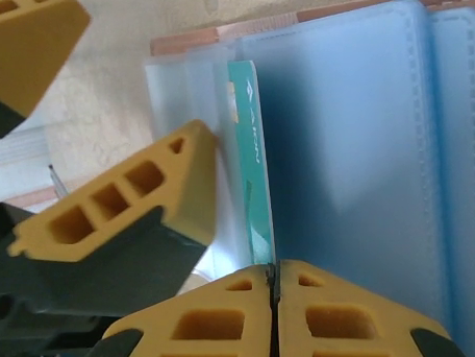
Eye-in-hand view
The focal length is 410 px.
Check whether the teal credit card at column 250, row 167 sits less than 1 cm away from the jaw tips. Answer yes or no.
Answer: no
